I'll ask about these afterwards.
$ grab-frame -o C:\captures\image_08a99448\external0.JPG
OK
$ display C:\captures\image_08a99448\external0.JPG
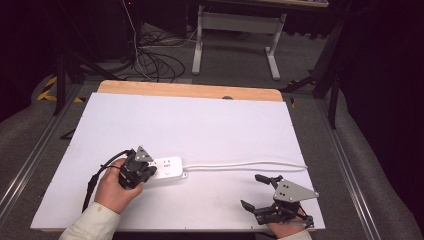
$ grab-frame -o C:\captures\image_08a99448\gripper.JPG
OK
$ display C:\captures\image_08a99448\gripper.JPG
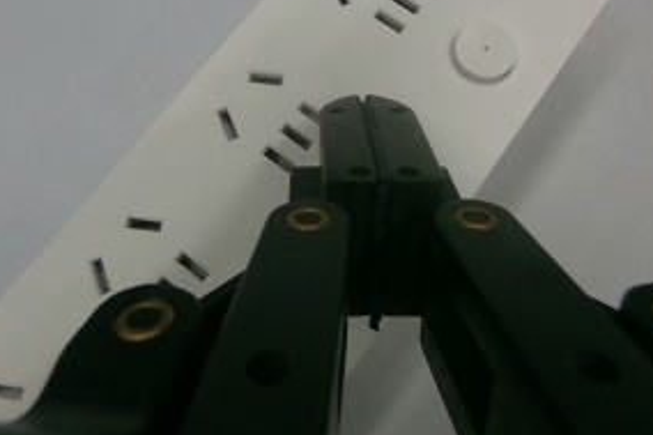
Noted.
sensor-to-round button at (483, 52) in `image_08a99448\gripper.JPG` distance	4.5 in
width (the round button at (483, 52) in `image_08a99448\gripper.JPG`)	0.6 in
